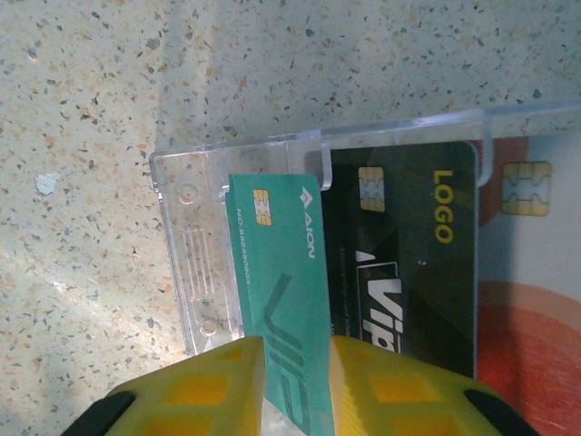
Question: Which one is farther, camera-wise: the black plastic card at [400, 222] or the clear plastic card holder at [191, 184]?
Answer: The clear plastic card holder

